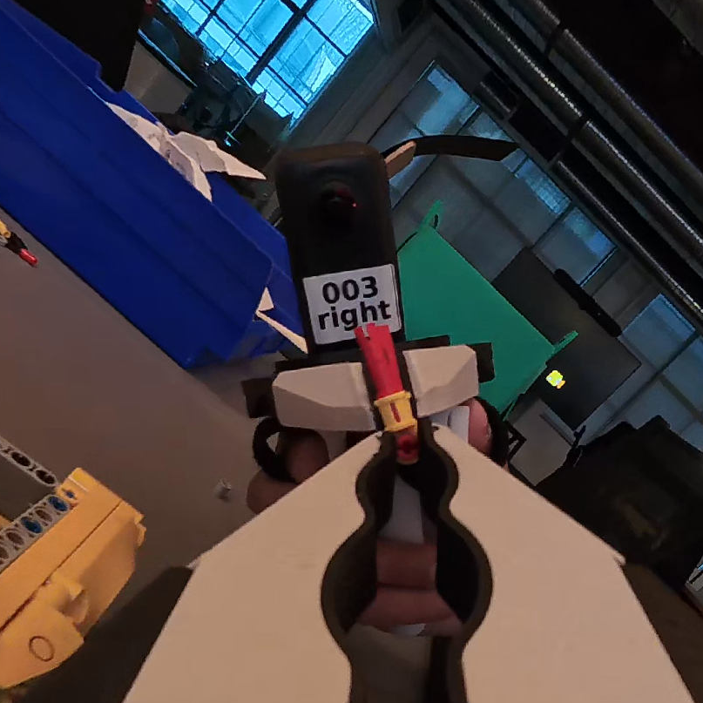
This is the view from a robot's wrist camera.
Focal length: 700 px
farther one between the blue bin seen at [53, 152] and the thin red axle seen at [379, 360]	the blue bin
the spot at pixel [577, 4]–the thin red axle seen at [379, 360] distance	577.5 cm
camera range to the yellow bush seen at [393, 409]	14.5 cm
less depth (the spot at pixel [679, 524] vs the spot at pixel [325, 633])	the spot at pixel [325, 633]
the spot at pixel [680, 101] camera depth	497.0 cm
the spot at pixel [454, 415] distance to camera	19.9 cm
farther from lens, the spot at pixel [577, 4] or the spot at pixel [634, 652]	the spot at pixel [577, 4]
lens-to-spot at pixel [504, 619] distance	8.0 cm
